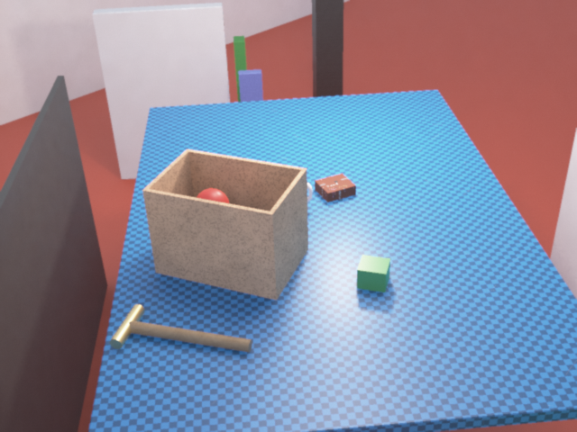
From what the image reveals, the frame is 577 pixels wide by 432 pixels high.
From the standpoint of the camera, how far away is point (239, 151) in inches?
85.01

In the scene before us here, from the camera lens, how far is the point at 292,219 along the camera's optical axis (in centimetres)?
157.2

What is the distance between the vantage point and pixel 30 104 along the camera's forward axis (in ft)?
13.878

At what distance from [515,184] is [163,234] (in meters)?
2.267

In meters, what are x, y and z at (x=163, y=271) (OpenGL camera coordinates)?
(-0.285, -0.126, -1.652)

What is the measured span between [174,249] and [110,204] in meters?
1.856

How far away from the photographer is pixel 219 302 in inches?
61.63

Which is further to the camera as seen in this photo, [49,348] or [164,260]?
[49,348]

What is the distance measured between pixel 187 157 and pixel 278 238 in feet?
1.110

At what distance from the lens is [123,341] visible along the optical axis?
4.756 feet

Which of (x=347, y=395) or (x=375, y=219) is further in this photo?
(x=375, y=219)

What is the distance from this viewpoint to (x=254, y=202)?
5.571 ft

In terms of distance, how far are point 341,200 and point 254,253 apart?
17.98 inches

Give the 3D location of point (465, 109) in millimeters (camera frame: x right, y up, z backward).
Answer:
(1009, 608, -4129)

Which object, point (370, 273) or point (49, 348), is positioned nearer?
point (370, 273)

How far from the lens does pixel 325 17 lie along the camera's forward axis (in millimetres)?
3746

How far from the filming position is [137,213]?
1882mm
